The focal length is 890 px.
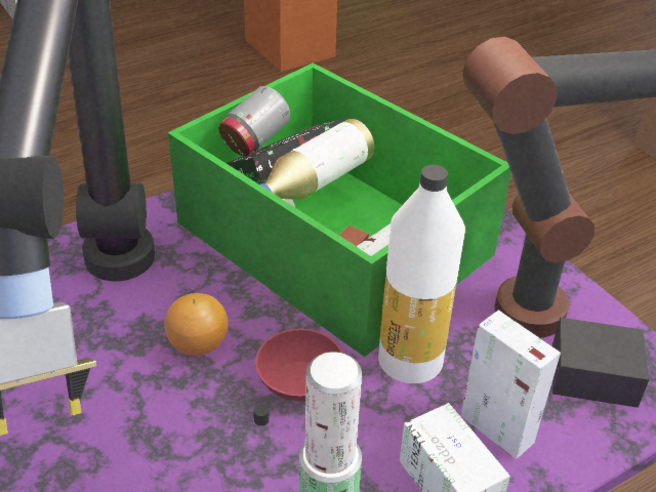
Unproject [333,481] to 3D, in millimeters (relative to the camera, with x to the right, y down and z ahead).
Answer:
(6, 242, 912)

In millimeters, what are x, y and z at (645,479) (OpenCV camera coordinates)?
(698, 513, 1945)

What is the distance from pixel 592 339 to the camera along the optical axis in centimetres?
116.0

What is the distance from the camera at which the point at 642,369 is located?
1.123m

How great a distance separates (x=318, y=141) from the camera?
1.303m

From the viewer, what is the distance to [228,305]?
1.269m

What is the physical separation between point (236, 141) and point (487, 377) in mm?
528

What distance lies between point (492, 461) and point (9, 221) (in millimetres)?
570

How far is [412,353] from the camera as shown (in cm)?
113.0

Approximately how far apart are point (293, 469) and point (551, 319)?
417 millimetres

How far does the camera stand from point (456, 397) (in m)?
1.153

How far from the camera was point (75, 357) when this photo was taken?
0.894m

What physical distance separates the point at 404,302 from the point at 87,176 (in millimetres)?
476

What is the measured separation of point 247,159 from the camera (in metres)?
1.302

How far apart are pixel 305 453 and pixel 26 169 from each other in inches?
15.57

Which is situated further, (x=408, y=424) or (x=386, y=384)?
(x=386, y=384)

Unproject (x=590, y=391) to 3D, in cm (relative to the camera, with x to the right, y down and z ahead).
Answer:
(34.0, 18.7, 114.3)

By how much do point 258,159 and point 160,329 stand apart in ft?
0.930

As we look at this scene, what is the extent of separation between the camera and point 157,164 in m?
2.787
